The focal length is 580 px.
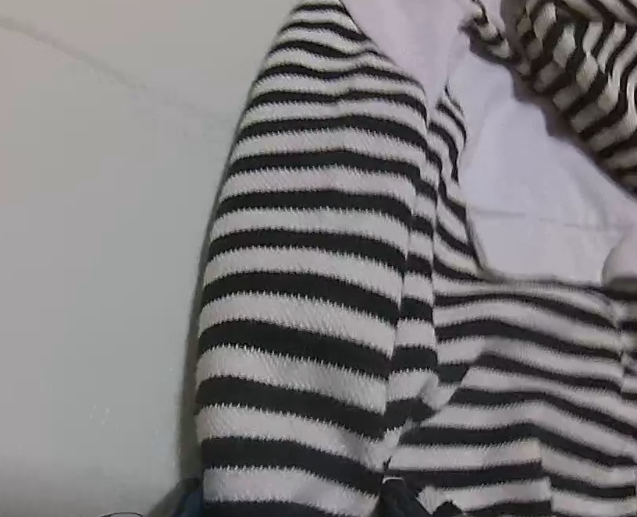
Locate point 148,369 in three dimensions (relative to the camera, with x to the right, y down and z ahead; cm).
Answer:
(-5.0, 3.2, 16.4)

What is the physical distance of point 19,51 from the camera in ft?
0.605

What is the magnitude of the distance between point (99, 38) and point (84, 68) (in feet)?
0.054

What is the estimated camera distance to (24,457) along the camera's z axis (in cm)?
13.9

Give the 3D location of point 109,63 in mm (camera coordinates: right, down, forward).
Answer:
(-75, -74, 197)

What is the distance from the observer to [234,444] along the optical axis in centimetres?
14.3

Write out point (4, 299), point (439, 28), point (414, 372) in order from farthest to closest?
point (439, 28), point (414, 372), point (4, 299)

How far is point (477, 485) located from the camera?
6.99 inches

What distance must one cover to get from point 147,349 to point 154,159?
2.60 inches

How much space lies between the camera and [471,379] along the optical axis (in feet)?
0.635

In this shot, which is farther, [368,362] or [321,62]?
[321,62]

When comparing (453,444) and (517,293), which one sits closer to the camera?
(453,444)

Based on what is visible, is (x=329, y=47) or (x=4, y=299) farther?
(x=329, y=47)

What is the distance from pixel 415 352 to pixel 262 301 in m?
0.051

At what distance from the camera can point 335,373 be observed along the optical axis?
15.5 centimetres

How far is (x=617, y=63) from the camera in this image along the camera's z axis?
30.7 cm

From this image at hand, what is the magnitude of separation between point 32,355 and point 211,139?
0.097 m

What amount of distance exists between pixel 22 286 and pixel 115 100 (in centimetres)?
7.5

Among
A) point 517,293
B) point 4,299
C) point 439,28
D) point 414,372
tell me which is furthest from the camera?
point 439,28

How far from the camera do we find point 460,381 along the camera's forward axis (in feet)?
0.628

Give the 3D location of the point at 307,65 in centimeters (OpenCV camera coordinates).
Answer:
(-0.4, -7.7, 22.3)

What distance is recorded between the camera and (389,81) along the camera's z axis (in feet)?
0.712

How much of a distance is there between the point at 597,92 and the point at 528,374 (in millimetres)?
165
